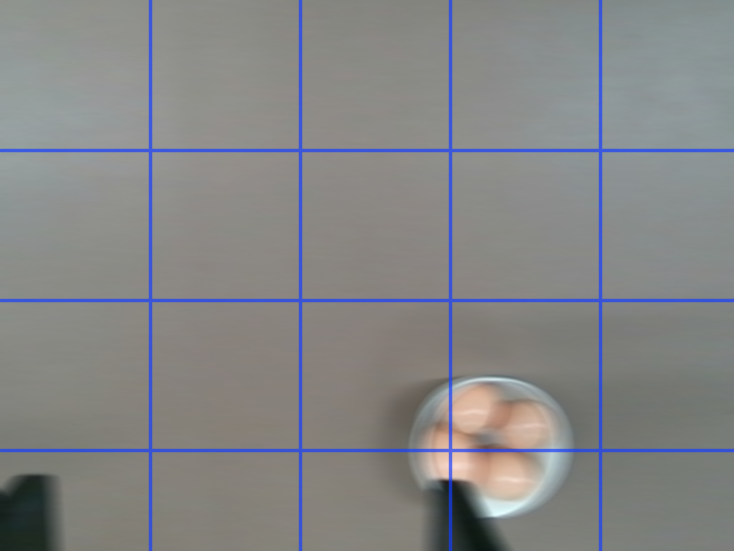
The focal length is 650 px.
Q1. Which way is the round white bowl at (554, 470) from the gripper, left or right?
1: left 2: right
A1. 2

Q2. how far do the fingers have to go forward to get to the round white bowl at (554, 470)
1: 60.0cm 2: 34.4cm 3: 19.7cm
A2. 2

